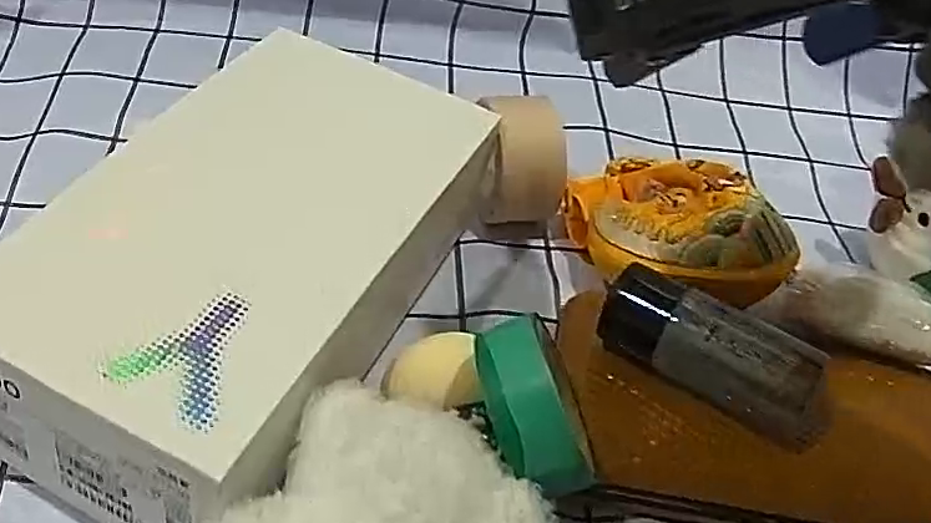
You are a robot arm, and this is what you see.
Input: Tallying items from right to left across the image, does the tape roll get tallied before the orange cloth pouch?
Output: No.
Input: In a Cartesian frame with y pointing up over the image, would subtracting the y of the dark vial from the y of the orange cloth pouch give a positive or negative number?
Output: Positive.
Input: If the tape roll stays put and the brown wallet is nudged sideways toward it, is the brown wallet nudged right or left?
Output: Left.
Input: To grab the dark vial, should the gripper move toward the left or right side of the image?
Output: Right.
